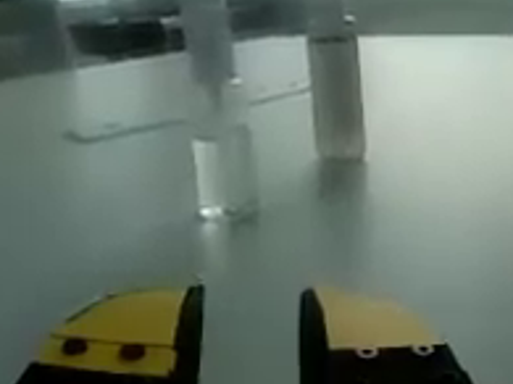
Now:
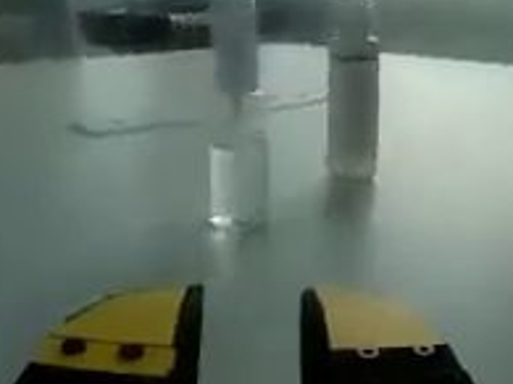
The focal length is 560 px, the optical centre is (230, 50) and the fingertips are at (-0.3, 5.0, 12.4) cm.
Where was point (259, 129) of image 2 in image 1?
[241, 119]
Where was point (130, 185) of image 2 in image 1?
[127, 186]
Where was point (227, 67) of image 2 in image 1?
[202, 59]
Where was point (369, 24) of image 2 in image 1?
[343, 5]
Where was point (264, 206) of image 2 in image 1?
[253, 194]
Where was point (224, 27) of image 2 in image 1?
[196, 21]
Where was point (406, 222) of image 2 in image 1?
[401, 201]
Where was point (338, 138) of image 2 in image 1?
[322, 120]
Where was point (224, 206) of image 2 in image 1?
[213, 197]
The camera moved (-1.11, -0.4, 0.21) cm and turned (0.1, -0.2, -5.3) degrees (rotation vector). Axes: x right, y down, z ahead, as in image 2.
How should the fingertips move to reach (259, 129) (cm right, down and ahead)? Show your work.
Same point in image 1: (241, 119)
Lens distortion: small
With the camera's turn undone = (241, 119) rotated by (-0.1, 0.2, 5.3) degrees = (236, 121)
Shift in x = 236 − 259 = -23 px
Pixels from centre = 236 − 230 = 6 px
Depth = (focal length × move right − pixels from centre × move ahead) ÷ shift = (560 × (-1.11) − 6 × 0.21) ÷ (-23) = (-621.6 − 1.26) ÷ (-23) = -622.86 ÷ (-23) = 27.1 cm
Right of the camera = (x − centre x) × depth ÷ focal length = (259 − 230) × 27.1 ÷ 560 = 1.4 cm
Down from the camera = (y − centre y) × depth ÷ focal length = (129 − 50) × 27.1 ÷ 560 = 3.8 cm
From the fingertips = (right, down, depth) − fingertips = (1.4, 3.8, 27.1) − (-0.3, 5.0, 12.4) = (1.7, -1.2, 14.7) cm
Would the fingertips close on that exact spot? no
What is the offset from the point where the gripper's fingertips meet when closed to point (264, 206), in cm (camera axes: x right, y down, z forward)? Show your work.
Same point in image 1: (253, 194)
Lens distortion: small
With the camera's turn undone = (253, 194) rotated by (-0.1, 0.2, 5.3) degrees = (242, 197)
Shift in x = 242 − 264 = -22 px
Pixels from centre = 242 − 230 = 12 px
Depth = (focal length × move right − pixels from centre × move ahead) ÷ shift = (560 × (-1.11) − 12 × 0.21) ÷ (-22) = (-621.6 − 2.52) ÷ (-22) = -624.12 ÷ (-22) = 28.4 cm
Right of the camera ≈ 1.8 cm
Down from the camera ≈ 8.1 cm
From the fingertips = (right, down, depth) − fingertips = (1.8, 8.1, 28.4) − (-0.3, 5.0, 12.4) = (2.1, 3.1, 16.0) cm
Would the fingertips close on that exact spot? no
